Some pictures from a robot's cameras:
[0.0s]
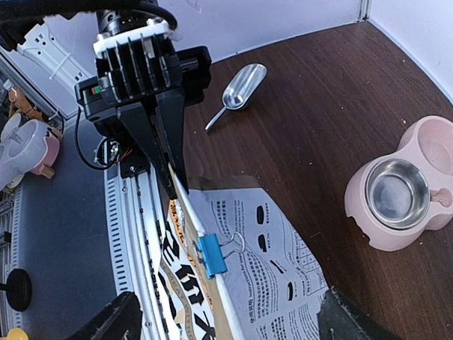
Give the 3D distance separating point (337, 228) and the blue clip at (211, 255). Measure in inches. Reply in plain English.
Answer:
Around 12.2 in, point to point.
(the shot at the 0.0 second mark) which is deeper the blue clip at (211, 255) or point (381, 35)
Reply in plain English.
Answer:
Point (381, 35) sits farther back.
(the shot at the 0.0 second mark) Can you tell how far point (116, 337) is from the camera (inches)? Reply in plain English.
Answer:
Estimated at 2.6 in.
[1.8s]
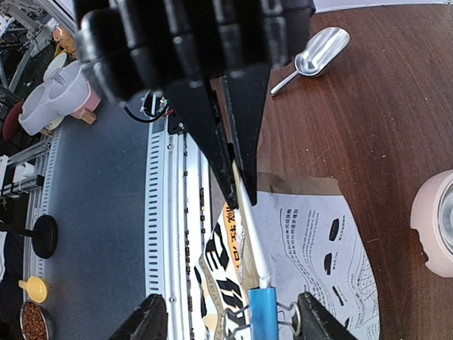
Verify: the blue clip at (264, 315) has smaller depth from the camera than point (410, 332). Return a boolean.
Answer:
True
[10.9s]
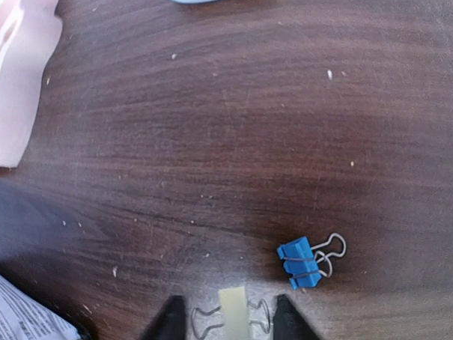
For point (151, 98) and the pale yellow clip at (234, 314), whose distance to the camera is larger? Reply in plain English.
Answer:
It's point (151, 98).
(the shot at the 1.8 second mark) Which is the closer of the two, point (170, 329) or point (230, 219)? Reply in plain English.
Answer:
Point (230, 219), I think.
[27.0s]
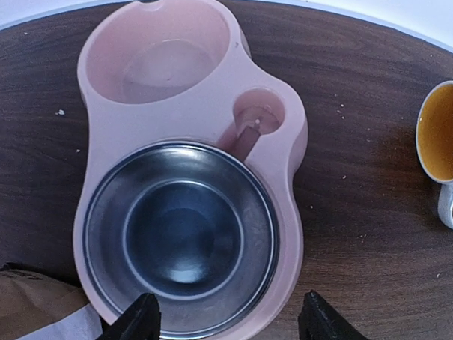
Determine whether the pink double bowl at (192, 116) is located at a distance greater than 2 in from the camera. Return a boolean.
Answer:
True
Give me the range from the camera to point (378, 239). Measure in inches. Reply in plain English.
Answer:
7.0 in from the camera.
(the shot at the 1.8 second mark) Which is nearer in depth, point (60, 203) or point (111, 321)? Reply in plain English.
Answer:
Point (111, 321) is in front.
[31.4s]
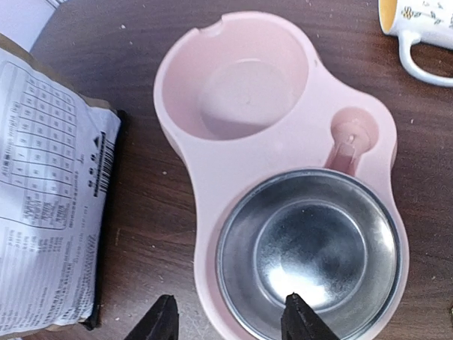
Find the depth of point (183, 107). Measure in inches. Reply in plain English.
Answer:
Point (183, 107) sits about 8.6 in away.
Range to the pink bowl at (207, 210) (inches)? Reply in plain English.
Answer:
About 6.5 in from the camera.
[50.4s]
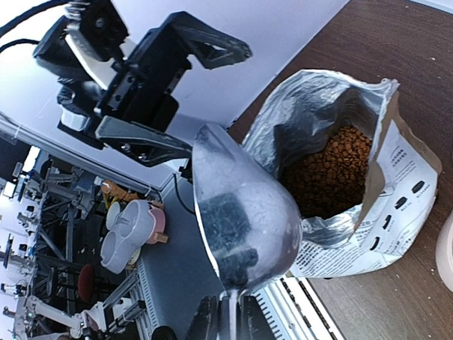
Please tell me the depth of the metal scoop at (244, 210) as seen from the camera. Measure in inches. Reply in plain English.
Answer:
Looks like 4.2 in.
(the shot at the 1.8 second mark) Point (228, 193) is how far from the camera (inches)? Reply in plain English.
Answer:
I'd estimate 5.2 in.
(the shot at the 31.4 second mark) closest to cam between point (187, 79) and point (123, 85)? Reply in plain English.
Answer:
The nearer one is point (187, 79).
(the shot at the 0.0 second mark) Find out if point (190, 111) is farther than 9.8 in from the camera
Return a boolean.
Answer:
True
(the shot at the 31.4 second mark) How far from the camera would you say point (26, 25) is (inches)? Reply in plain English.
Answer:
18.3 in or so.
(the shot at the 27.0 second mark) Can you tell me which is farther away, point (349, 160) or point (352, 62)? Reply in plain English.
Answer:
Farther: point (352, 62)
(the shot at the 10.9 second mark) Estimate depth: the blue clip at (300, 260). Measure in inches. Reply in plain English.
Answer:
The camera is 4.8 in from the blue clip at (300, 260).
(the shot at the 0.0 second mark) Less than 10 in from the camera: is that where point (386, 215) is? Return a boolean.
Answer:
False
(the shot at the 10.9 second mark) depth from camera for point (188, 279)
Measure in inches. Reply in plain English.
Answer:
I'd estimate 5.8 in.
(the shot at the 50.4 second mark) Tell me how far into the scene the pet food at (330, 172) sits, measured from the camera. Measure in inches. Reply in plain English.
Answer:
I'd estimate 12.9 in.
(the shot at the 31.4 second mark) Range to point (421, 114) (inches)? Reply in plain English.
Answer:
I'd estimate 7.2 in.
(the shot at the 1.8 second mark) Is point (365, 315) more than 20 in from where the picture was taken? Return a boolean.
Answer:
False
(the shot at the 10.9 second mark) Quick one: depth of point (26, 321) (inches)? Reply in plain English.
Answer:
5.2 in from the camera.
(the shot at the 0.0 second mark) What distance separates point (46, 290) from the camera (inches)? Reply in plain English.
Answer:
About 17.1 in from the camera.
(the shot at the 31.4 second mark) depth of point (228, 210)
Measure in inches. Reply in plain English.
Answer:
Depth: 6.4 in.
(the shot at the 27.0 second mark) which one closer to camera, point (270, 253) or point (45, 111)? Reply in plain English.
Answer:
Point (270, 253) is nearer the lens.
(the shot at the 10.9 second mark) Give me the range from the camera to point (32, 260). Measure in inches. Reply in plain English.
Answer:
Somewhere near 7.8 in.
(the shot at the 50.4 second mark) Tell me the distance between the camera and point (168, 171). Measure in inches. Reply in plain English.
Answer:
Approximately 33.8 in.
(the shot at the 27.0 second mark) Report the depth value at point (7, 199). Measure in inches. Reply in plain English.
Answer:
7.7 in.
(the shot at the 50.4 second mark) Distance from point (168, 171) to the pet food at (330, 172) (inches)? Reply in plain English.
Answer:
Roughly 24.9 in.
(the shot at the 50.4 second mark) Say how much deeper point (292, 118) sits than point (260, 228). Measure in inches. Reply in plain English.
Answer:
by 5.5 in
